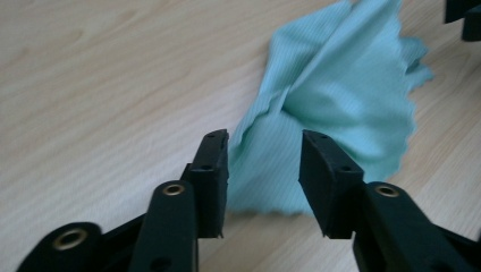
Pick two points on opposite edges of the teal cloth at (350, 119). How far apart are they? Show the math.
Actual size ~ 10.3 cm
Endpoints: (262, 84), (406, 142)
Size in the image = sqrt((406 - 262)**2 + (142 - 84)**2) = 155 px
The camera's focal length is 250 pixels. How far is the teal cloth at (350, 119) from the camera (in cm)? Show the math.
Distance = focal length * actual size / size in the image = 250 * 10.3 / 155 = 16.6 cm
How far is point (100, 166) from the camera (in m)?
0.154
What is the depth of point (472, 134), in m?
0.189
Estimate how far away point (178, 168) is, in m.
0.157
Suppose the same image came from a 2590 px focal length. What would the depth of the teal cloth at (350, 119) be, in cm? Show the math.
Distance = focal length * actual size / size in the image = 2590 * 10.3 / 155 = 172.1 cm
